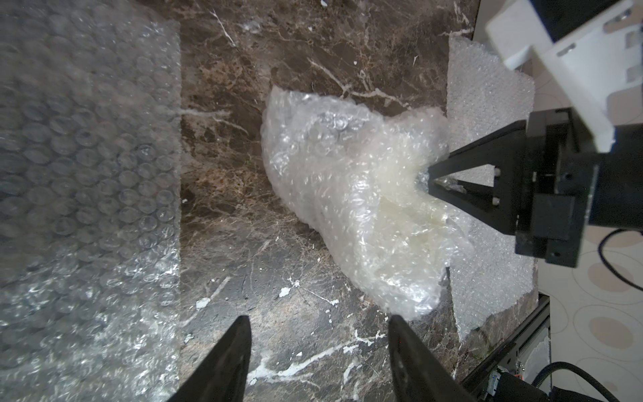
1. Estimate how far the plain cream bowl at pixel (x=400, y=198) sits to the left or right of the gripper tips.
65mm right, roughly.
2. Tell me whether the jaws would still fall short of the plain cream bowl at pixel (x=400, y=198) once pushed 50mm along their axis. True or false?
True
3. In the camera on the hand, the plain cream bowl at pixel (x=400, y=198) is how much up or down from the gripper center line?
It's 9mm up.
